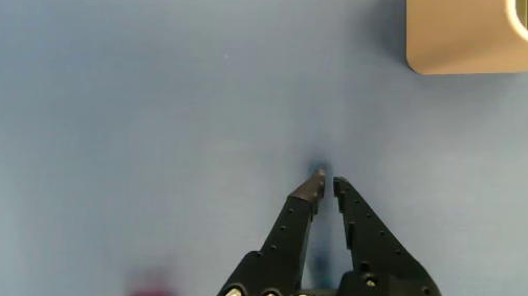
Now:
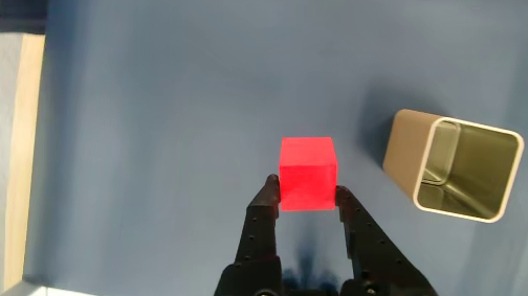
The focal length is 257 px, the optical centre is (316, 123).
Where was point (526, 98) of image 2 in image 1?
out of view
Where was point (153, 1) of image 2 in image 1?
out of view
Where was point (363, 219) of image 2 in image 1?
on the gripper
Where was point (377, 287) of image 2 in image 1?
on the gripper
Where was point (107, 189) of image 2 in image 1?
out of view
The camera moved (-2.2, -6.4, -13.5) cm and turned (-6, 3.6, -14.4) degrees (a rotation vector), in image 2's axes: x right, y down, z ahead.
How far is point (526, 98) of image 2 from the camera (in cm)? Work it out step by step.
Same point in image 1: out of view, so can't triangulate
Estimated depth ≈ 26.6 cm
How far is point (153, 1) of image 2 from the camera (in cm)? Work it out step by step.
Same point in image 1: out of view, so can't triangulate
Estimated depth ≈ 24.3 cm
